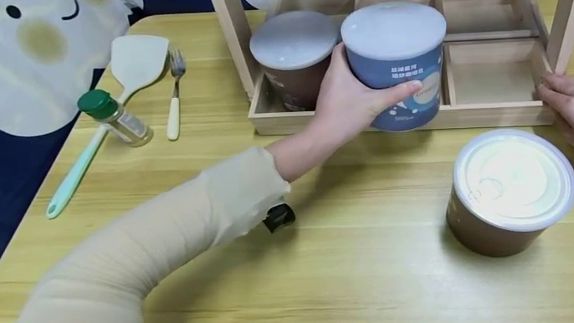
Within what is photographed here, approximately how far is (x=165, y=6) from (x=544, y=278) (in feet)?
2.49

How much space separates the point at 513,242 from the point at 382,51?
25.5 cm

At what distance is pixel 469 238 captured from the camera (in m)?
0.40

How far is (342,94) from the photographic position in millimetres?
383

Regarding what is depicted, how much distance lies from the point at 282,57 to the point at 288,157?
14.9 centimetres

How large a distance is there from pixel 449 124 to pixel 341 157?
0.15 m

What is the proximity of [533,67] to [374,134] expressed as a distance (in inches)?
9.94

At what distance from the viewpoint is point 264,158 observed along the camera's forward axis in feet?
1.20

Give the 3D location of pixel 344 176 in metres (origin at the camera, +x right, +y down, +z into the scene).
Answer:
(0.072, 0.022, 0.503)

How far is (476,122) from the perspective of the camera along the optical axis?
0.47 meters

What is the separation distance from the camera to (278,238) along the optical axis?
0.48m

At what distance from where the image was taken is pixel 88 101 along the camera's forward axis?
1.773ft

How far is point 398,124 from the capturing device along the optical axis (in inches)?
16.77

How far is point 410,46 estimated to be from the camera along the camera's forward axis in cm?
34.9

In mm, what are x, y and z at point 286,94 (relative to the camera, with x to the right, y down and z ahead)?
(-1, -95, 510)

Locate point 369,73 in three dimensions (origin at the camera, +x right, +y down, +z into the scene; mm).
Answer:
(79, -96, 377)

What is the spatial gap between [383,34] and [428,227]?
0.25 metres

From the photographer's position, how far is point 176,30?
0.76 meters
